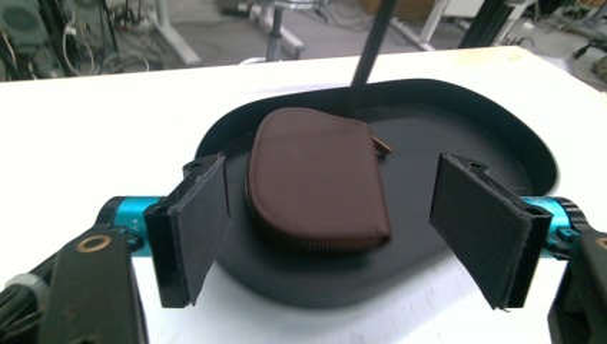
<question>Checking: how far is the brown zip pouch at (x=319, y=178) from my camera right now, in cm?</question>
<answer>19.2 centimetres.</answer>
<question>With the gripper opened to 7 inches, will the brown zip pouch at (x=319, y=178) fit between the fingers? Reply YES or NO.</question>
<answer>YES.</answer>
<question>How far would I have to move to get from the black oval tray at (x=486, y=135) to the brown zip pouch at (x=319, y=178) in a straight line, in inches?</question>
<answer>8.1 inches.</answer>
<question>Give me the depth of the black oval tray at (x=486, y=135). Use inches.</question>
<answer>12.0 inches.</answer>
